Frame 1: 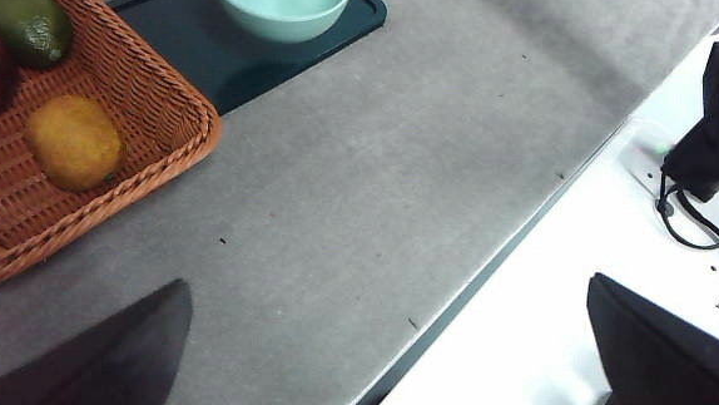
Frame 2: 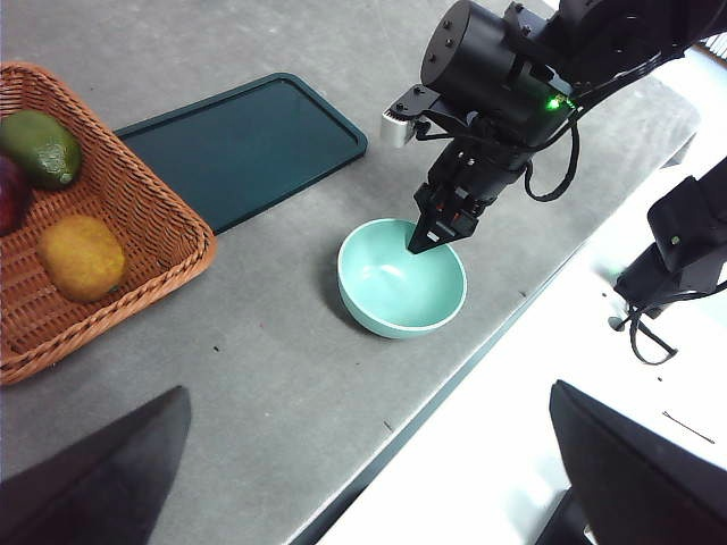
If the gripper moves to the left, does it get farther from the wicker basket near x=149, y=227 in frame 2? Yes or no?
No
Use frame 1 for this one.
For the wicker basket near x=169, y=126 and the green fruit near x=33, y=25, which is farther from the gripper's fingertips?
The green fruit
